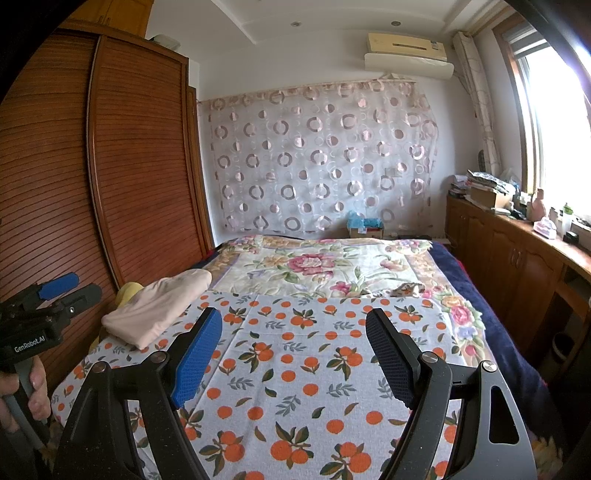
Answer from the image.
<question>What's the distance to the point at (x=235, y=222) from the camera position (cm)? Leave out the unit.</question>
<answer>233.3</answer>
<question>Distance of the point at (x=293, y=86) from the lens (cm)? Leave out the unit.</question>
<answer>174.1</answer>
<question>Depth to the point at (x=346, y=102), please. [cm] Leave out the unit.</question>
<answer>172.8</answer>
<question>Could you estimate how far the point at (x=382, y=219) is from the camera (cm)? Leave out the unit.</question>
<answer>206.4</answer>
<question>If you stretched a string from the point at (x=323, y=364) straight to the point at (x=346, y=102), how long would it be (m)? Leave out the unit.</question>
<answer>2.134</answer>
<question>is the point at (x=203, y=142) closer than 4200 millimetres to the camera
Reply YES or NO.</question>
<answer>YES.</answer>
